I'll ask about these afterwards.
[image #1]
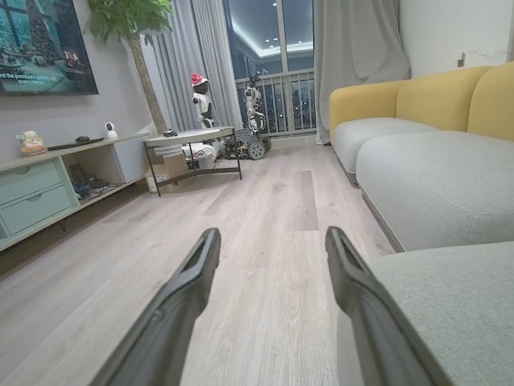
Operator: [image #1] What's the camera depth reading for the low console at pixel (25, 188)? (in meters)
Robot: 1.43
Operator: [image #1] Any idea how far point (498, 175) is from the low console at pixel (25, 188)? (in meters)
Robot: 1.99
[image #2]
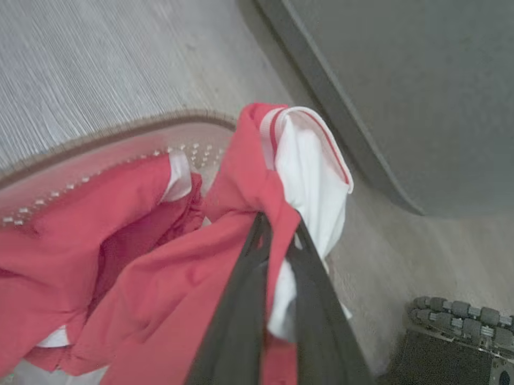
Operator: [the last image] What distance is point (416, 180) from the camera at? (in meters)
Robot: 0.31
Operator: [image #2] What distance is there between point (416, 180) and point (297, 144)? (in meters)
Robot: 0.27
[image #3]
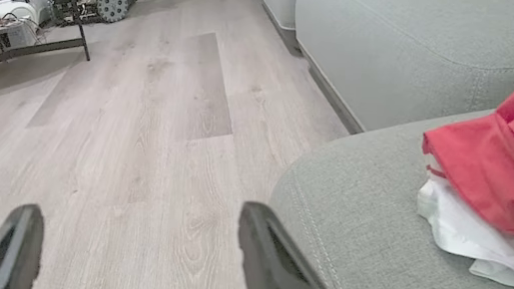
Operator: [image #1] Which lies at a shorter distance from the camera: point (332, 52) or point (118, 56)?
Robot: point (118, 56)
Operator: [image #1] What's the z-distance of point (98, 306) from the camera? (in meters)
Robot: 1.01
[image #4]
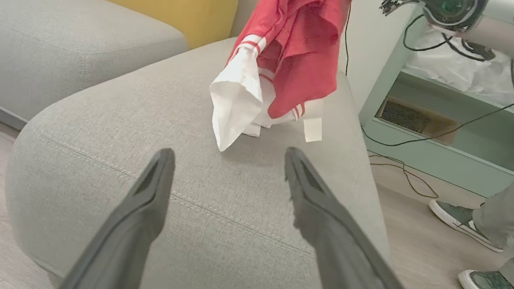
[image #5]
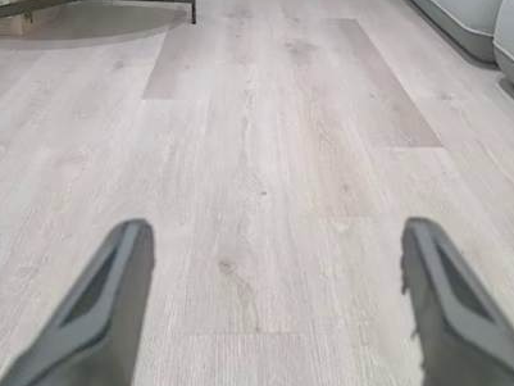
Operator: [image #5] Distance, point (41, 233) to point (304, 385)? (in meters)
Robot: 0.56
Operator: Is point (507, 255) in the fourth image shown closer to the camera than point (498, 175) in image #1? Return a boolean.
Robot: false
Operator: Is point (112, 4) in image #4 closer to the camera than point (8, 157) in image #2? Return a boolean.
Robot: false
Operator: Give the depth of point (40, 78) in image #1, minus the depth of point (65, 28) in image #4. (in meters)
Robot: 1.18
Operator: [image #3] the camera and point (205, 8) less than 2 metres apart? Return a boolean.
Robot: false
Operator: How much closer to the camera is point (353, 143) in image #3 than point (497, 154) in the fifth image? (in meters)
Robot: 0.81
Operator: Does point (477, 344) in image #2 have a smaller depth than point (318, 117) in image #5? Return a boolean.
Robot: true
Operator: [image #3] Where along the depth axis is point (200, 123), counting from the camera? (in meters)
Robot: 1.50
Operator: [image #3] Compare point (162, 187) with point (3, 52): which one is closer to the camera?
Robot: point (162, 187)
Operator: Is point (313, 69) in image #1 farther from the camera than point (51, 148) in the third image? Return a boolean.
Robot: true
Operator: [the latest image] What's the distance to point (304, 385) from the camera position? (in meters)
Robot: 0.80
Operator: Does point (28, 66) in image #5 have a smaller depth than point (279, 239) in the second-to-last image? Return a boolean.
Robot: false
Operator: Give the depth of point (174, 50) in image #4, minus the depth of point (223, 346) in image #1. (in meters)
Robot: 0.19
